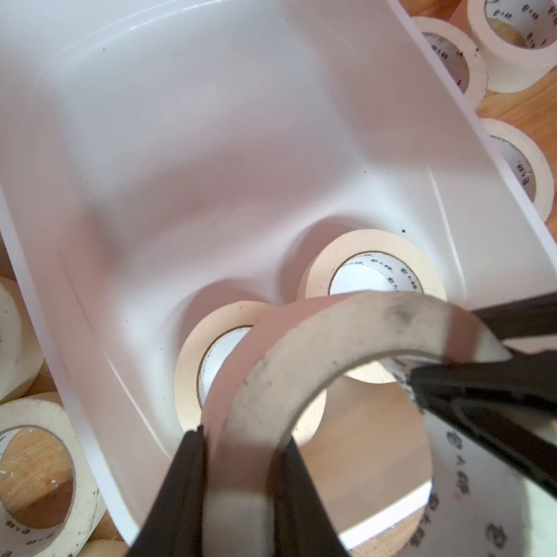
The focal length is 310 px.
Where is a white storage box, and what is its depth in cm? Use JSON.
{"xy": [194, 136], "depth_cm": 31.3}
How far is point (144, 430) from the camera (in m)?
0.23
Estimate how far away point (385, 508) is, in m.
0.18
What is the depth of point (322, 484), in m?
0.21
